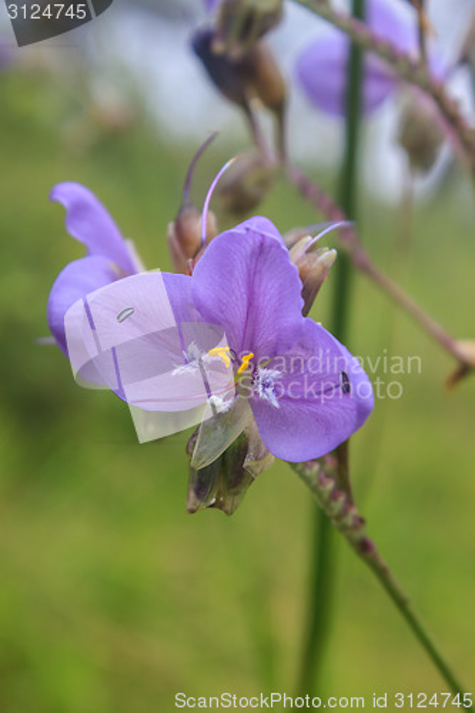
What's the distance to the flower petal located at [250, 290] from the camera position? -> 0.10 meters
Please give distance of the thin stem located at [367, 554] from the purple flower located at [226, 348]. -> 0.03 meters
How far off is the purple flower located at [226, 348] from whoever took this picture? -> 0.10 meters
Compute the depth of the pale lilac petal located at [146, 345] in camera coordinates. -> 0.11 meters
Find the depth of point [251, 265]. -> 0.10 meters
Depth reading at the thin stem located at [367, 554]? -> 0.11 meters
